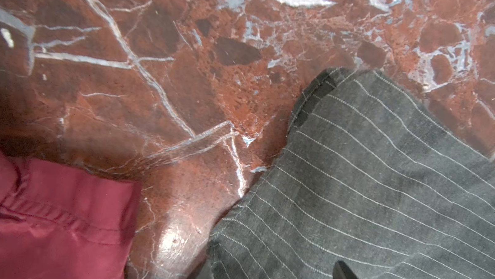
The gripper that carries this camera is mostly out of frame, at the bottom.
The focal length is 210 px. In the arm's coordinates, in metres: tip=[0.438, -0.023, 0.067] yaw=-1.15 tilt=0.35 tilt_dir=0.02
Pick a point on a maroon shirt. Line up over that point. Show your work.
Maroon shirt: pixel (56, 217)
Spot straight below the gripper: (261, 230)
Error right in the picture ≈ -0.107 m
Error up in the picture ≈ 0.018 m
Picture right, in the arm's axes = (cos(yaw), sin(yaw)) = (cos(-1.15), sin(-1.15)) = (0.408, -0.913)
Picture up, in the arm's axes = (-sin(yaw), cos(yaw)) = (0.913, 0.408)
Move = error right × picture right + error up × picture up = -0.107 × (0.408, -0.913) + 0.018 × (0.913, 0.408) = (-0.027, 0.105) m
Target = tip + move = (0.438, -0.023) + (-0.027, 0.105) = (0.411, 0.082) m
Length of the move = √((-0.027)² + 0.105²) = 0.108 m
Lined up before the move (within 0.02 m)? 0.108 ≥ 0.02, so no
